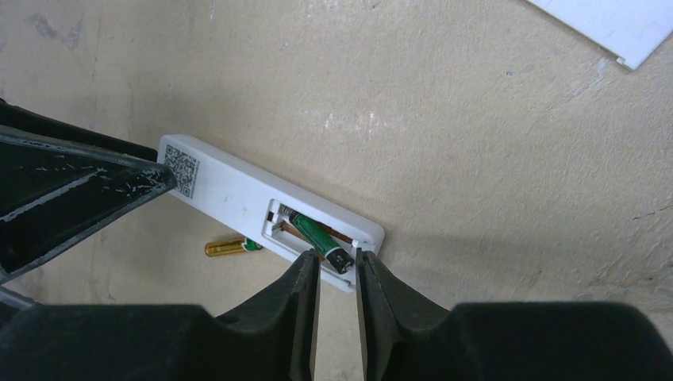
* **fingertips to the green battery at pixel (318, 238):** 2.9 cm.
